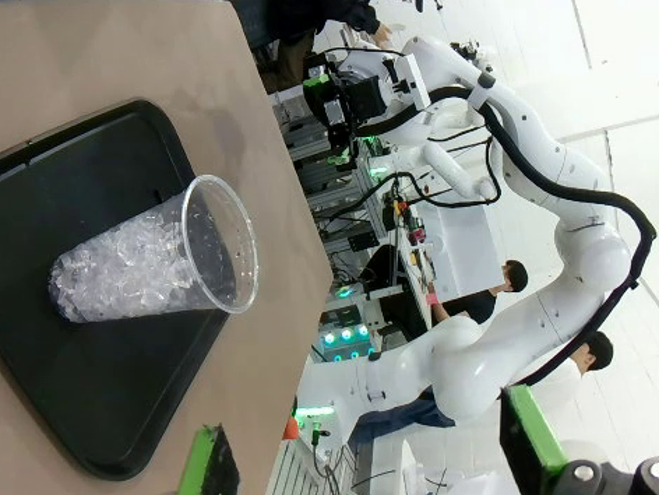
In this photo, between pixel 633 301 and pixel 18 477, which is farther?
pixel 633 301

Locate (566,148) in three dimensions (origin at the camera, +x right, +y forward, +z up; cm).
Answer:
(37.5, 73.4, 16.2)

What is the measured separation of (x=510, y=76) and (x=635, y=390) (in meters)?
2.46

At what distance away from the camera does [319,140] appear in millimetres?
2589

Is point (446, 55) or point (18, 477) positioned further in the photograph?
point (446, 55)

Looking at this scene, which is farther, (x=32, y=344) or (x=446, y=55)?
(x=446, y=55)

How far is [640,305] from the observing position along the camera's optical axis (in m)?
3.33

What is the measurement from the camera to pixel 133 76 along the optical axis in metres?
0.51

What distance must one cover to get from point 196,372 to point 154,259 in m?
0.22

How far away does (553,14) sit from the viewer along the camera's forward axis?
10.727 ft

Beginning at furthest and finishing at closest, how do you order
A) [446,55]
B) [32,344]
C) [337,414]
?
[337,414]
[446,55]
[32,344]

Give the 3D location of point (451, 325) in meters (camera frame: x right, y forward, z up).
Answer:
(0.240, 0.960, -0.151)

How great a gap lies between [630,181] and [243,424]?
4.13 meters

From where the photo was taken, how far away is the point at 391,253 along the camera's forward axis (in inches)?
121.35

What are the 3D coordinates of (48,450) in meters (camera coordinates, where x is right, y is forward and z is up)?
(-0.206, 0.304, -0.142)

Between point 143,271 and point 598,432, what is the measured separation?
118.18 inches

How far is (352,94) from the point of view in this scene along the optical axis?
64.2 centimetres

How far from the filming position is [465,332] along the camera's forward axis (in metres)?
0.92

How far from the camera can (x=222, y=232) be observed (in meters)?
0.36

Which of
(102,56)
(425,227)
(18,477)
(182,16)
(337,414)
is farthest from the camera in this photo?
(425,227)

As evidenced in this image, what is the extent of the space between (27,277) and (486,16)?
3811mm

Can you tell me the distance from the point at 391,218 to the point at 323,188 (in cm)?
41.6

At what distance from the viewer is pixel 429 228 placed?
278.4 cm
